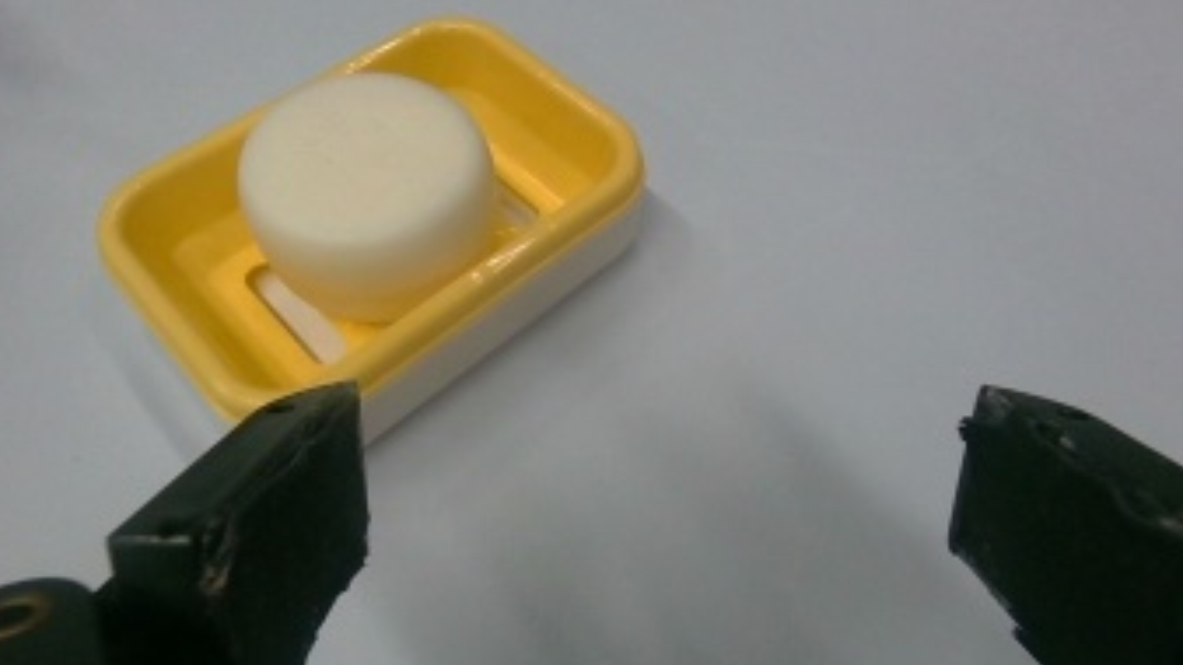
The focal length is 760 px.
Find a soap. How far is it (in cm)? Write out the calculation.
Position in the image: (365, 155)
Edge pixels: (267, 256), (471, 120)
Size in pixels = √((471 - 267)² + (256 - 120)²) = 245 px
Physical size ≈ 6.1 cm
Depth = focal length × physical size / size in pixels = 760 × 6.1 / 245 = 18.9 cm
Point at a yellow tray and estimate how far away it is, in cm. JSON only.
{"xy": [232, 323], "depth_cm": 20.5}
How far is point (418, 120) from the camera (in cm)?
19.4
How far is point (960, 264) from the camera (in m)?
0.238
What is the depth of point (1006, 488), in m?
0.083
